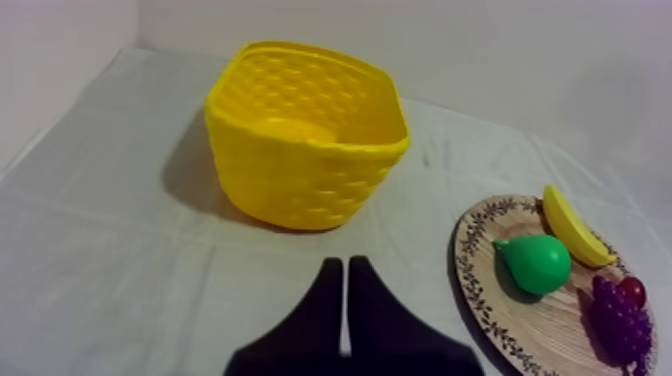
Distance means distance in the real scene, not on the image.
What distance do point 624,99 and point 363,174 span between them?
73.8 centimetres

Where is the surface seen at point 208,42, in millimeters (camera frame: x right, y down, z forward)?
(-233, -273, 647)

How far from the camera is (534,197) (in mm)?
523

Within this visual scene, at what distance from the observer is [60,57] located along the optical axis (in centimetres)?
41.1

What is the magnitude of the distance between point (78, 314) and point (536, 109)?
0.819 meters

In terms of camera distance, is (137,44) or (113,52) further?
(137,44)

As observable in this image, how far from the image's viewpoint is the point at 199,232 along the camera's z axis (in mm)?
352

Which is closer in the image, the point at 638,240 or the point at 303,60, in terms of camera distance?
the point at 303,60

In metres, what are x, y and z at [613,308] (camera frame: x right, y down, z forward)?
(0.309, 0.131, 0.334)

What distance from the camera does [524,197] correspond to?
1.697 ft

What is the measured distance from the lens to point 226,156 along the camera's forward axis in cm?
33.2

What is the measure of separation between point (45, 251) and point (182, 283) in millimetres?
142

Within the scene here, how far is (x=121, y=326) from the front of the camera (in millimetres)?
256

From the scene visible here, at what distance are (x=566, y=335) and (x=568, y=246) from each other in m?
0.148

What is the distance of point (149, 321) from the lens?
26.8 cm

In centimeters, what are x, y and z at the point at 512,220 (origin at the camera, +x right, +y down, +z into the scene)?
(23.4, 3.9, 47.5)

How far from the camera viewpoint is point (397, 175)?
19.74 inches

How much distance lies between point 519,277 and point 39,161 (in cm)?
56.8

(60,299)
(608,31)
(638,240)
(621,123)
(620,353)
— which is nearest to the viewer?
(60,299)

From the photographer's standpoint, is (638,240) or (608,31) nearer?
(638,240)

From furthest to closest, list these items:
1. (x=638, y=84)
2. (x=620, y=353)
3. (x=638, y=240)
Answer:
(x=638, y=84)
(x=638, y=240)
(x=620, y=353)

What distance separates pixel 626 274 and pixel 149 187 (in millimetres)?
640

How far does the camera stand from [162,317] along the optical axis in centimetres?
27.4
